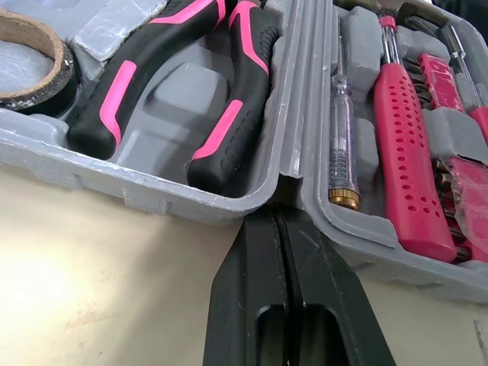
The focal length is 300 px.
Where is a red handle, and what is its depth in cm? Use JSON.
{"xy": [414, 211], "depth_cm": 9.9}
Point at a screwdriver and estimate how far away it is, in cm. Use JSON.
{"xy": [343, 182], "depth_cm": 9.9}
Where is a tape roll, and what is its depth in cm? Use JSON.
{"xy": [51, 95], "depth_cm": 8.4}
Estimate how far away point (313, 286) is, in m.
0.060
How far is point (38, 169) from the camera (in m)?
0.078
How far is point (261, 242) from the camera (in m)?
0.073
